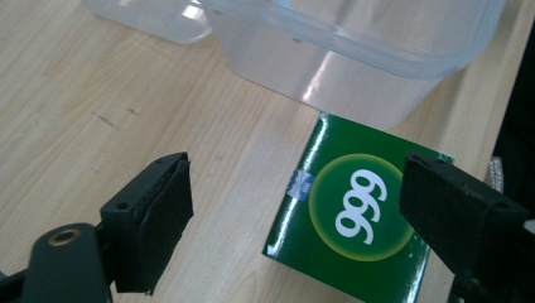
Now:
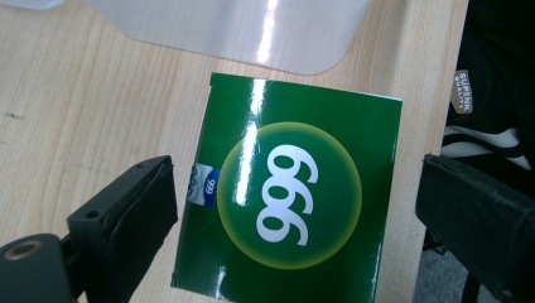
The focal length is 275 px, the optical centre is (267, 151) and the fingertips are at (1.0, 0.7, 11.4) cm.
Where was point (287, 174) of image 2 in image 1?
[364, 190]
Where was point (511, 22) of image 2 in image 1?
out of view
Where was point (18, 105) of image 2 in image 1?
[139, 104]
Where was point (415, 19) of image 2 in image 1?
[463, 107]
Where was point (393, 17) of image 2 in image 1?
[444, 101]
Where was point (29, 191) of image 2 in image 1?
[128, 170]
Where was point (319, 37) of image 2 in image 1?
[383, 105]
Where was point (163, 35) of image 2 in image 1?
[261, 78]
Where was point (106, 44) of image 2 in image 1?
[216, 75]
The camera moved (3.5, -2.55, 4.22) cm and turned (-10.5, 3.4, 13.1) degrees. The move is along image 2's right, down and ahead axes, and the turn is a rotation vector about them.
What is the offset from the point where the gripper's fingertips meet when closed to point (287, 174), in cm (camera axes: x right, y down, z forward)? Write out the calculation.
Same point in image 1: (364, 190)
Lens distortion: small
With the camera's turn undone = (364, 190) rotated by (10.5, -3.4, -13.1) degrees = (346, 119)
Shift in x = 346 − 287 = 59 px
Pixels from centre = 346 − 267 = 79 px
Depth = (focal length × move right − pixels from centre × move ahead) / shift = (275 × 3.5 − 79 × 4.22) / 59 = (962.5 − 333.38) / 59 = 629.12 / 59 = 10.7 cm
Right of the camera = (x − centre x) × depth / focal length = (287 − 267) × 10.7 / 275 = 0.8 cm
Down from the camera = (y − centre y) × depth / focal length = (174 − 151) × 10.7 / 275 = 0.9 cm
Offset = (right, down, depth) − fingertips = (0.8, 0.9, 10.7) − (1.0, 0.7, 11.4) = (-0.2, 0.2, -0.7) cm
Would closing now pinch that exact spot? yes
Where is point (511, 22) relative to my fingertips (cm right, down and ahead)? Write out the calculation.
Same point in image 1: out of view, so can't triangulate
Depth by eye ≈ 23.0 cm
Right of the camera ≈ 20.6 cm
Down from the camera ≈ -10.9 cm
Offset = (right, down, depth) − fingertips = (20.6, -10.9, 23.0) − (1.0, 0.7, 11.4) = (19.6, -11.6, 11.6) cm
Would closing now pinch that exact spot? no
